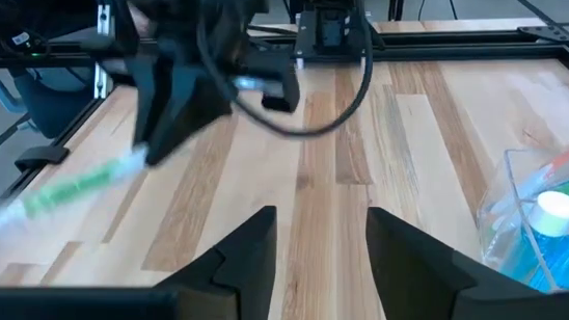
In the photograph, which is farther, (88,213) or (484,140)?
(484,140)

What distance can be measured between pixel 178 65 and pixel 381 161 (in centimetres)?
24.8

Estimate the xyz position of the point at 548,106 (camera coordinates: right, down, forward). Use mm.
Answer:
(356, -72, 445)

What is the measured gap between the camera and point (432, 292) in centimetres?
6.5

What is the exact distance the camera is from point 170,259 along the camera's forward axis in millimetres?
312

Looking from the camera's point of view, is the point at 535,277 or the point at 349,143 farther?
the point at 349,143

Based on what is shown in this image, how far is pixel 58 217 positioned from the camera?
360mm

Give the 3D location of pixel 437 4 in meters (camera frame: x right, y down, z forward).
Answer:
(1.415, -1.434, 3.077)

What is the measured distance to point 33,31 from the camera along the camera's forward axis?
645 mm

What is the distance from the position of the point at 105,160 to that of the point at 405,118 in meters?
0.391

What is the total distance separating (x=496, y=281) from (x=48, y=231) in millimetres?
405

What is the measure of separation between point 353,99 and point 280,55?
0.270 m

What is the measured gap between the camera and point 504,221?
287 mm

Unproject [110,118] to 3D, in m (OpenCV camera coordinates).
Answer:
(-0.254, -0.060, 0.495)

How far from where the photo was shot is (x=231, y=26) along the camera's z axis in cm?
26.0

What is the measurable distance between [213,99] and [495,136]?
34.6cm

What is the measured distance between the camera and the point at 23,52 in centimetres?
63.7

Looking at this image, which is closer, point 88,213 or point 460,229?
point 460,229

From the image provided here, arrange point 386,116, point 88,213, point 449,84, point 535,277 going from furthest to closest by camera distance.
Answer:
point 449,84, point 386,116, point 88,213, point 535,277

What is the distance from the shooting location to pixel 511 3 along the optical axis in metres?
2.991

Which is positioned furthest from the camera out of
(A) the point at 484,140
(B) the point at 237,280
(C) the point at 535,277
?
(A) the point at 484,140

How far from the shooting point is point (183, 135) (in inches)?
10.27

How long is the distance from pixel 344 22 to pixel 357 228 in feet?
1.196
